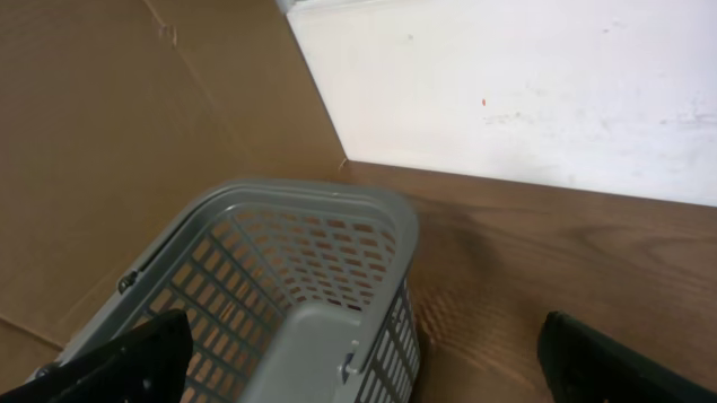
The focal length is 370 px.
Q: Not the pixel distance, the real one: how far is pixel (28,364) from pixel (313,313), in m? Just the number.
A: 0.358
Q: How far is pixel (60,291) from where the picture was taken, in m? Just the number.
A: 0.454
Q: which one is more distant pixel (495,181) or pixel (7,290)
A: pixel (495,181)
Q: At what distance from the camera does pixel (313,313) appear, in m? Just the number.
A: 0.592
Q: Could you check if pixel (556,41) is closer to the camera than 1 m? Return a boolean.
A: True
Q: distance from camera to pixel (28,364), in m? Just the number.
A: 0.441
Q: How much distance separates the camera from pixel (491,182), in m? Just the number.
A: 0.703
